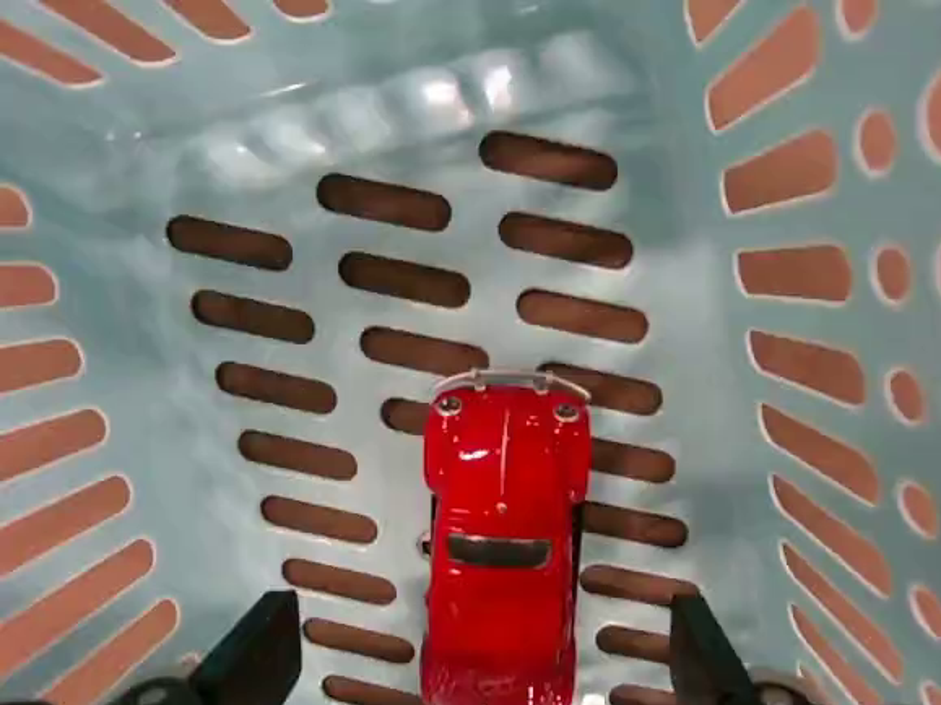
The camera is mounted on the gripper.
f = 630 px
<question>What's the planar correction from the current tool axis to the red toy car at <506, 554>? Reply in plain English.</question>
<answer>In its own frame, the gripper should go toward the red toy car at <506, 554> by 0.004 m right and 0.013 m up.</answer>
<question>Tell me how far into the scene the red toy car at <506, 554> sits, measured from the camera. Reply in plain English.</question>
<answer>The estimated depth of the red toy car at <506, 554> from the camera is 0.152 m.</answer>
